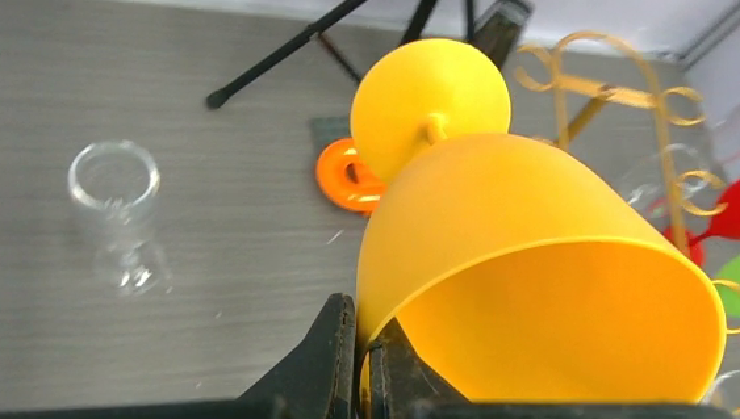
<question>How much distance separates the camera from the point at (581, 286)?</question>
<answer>16 centimeters</answer>
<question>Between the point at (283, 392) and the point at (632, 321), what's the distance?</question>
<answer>10 centimeters</answer>
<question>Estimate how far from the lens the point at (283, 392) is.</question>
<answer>9 centimeters</answer>
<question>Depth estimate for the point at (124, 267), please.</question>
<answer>57 centimeters</answer>
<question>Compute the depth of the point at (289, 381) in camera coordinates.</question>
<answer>9 centimeters</answer>
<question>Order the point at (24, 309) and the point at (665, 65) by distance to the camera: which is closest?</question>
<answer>the point at (24, 309)</answer>
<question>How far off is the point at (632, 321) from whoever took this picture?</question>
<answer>15 centimeters</answer>
